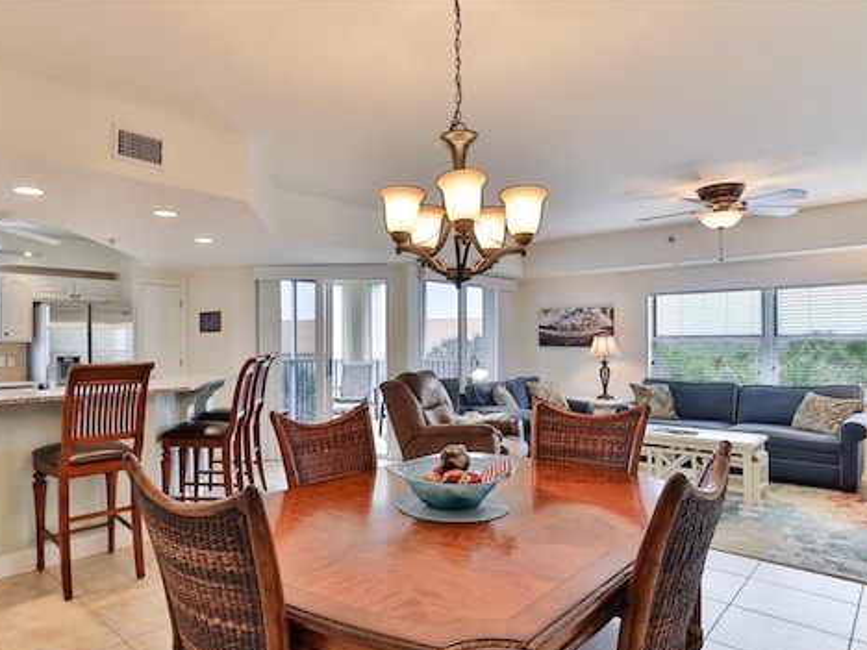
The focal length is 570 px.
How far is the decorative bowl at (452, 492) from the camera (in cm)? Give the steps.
Endpoints: (391, 471), (514, 464)
True span ≈ 35.2 cm
Span in pixels = √((514 − 391)² + (471 − 464)²) = 123 px
Depth = focal length × true span / span in pixels = 570 × 35.2 / 123 = 163.1 cm
